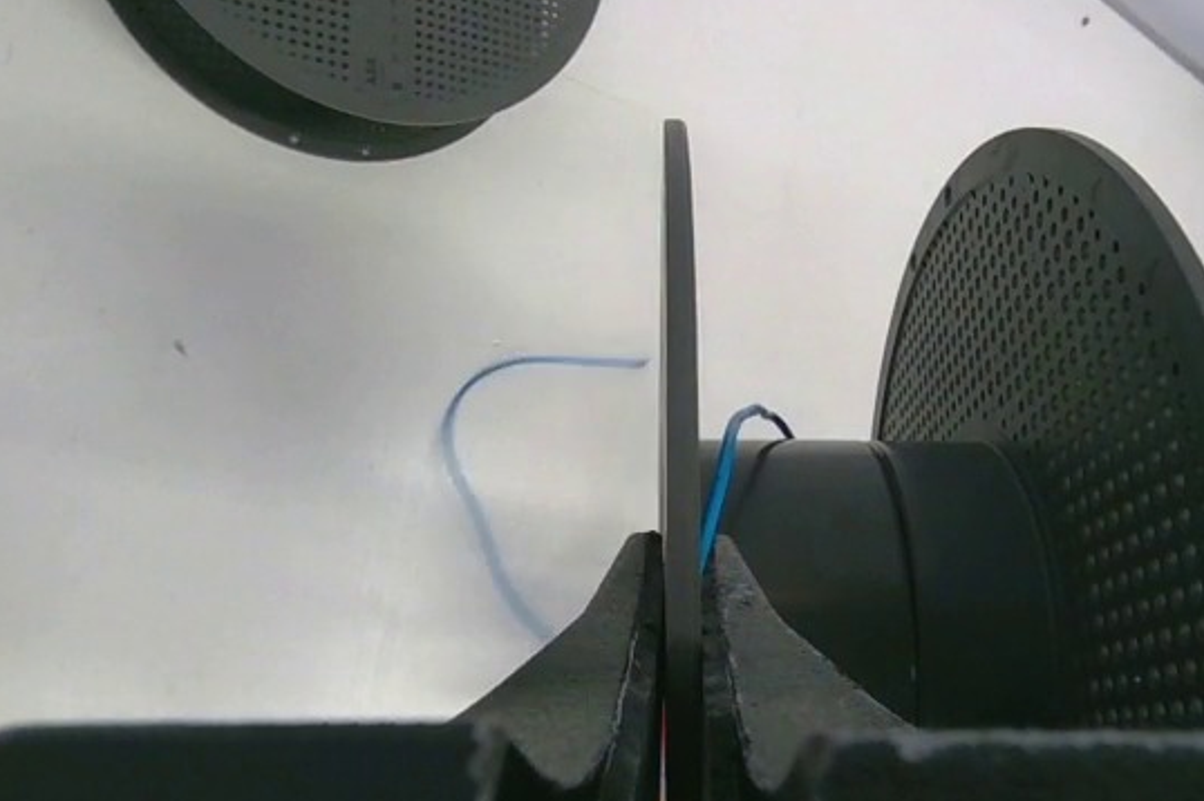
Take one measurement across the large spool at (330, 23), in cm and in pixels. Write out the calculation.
Real span ≈ 17.8 cm
Endpoints: (126, 23), (589, 23)
Span in pixels = 589 − 126 = 463 px
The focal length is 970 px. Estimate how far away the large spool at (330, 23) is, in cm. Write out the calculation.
Distance = focal length × real span / span in pixels = 970 × 17.8 / 463 = 37.3 cm
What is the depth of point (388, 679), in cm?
42.8
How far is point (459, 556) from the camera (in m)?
0.45
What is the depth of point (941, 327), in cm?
21.9
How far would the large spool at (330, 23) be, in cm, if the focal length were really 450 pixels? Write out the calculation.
Distance = focal length × real span / span in pixels = 450 × 17.8 / 463 = 17.3 cm
